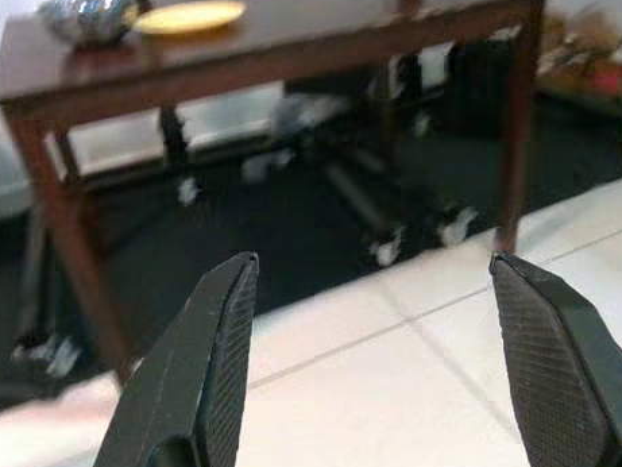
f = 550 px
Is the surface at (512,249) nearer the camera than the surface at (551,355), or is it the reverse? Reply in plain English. Of the surface at (512,249) and the surface at (551,355), the lower depth value goes to the surface at (551,355).
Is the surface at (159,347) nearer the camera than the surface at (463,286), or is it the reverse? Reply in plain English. Of the surface at (159,347) and the surface at (463,286), the lower depth value goes to the surface at (159,347).
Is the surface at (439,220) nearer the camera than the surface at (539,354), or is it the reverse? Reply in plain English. Of the surface at (439,220) and the surface at (539,354), the lower depth value goes to the surface at (539,354).
